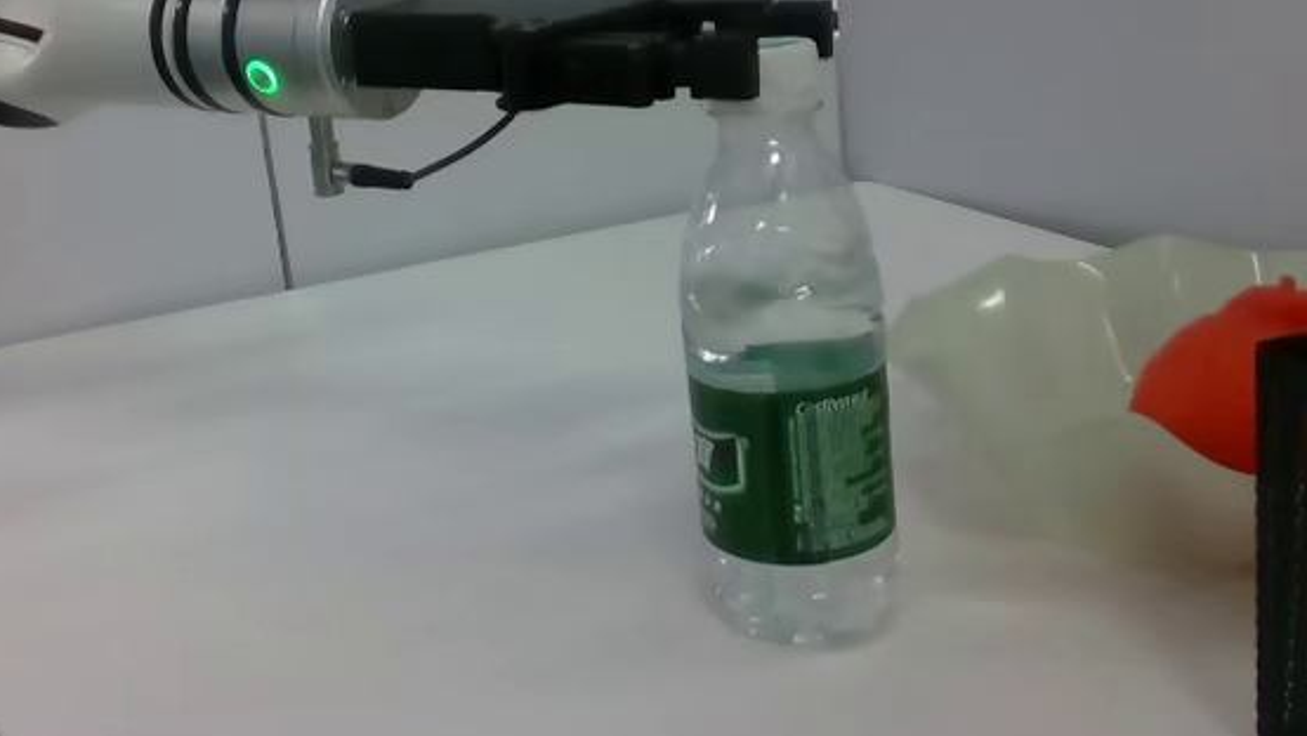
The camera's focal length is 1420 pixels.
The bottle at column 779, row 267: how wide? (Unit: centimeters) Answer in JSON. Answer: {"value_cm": 5.7}
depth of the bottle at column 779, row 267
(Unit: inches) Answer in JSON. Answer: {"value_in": 16.2}
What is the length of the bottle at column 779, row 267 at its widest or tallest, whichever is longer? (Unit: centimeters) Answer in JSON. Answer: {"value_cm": 17.6}
